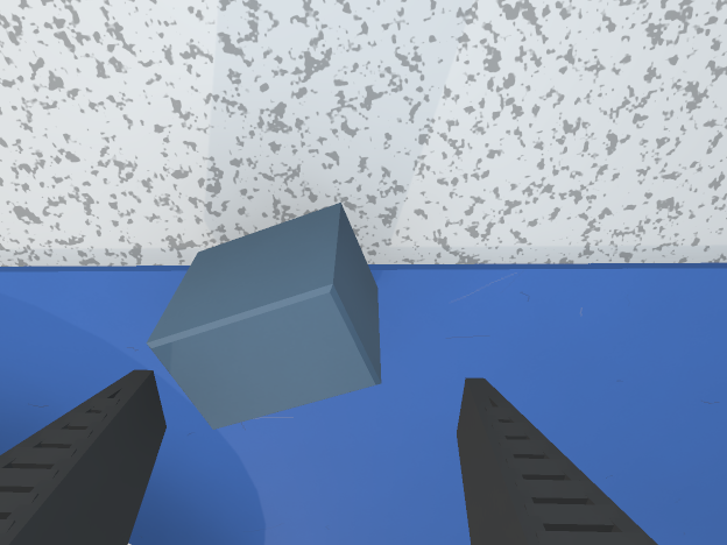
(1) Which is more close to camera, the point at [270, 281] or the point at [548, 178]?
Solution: the point at [270, 281]
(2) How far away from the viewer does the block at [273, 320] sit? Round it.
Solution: 4 inches
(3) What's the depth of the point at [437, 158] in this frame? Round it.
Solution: 5 inches
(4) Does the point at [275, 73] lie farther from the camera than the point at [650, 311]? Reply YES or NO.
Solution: NO
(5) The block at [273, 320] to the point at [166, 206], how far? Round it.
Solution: 2 inches
